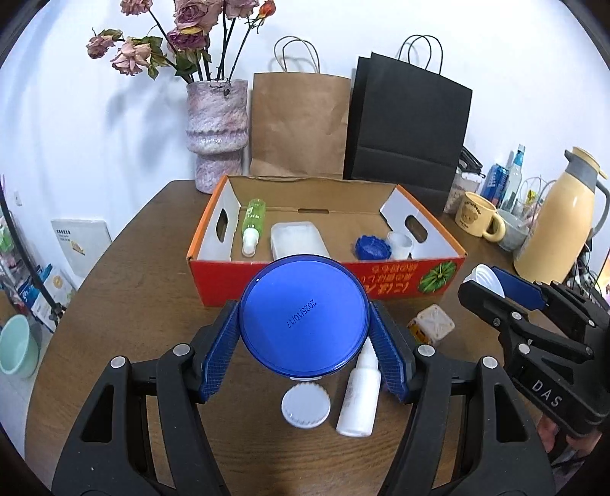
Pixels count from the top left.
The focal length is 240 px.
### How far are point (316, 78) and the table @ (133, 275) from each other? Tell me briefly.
It's about 46.6 centimetres.

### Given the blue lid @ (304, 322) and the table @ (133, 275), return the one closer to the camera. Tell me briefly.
The blue lid is closest.

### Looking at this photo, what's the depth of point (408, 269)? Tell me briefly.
Depth: 23.8 centimetres.

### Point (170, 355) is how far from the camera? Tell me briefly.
I'd say 6.6 centimetres.

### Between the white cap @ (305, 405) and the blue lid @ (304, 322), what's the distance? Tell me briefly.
That's roughly 10.1 centimetres.

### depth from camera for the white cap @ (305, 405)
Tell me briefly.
15.1 centimetres.

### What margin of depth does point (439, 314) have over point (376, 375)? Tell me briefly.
That's about 4.8 centimetres.

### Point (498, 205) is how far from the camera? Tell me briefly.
Maybe 54.7 centimetres.

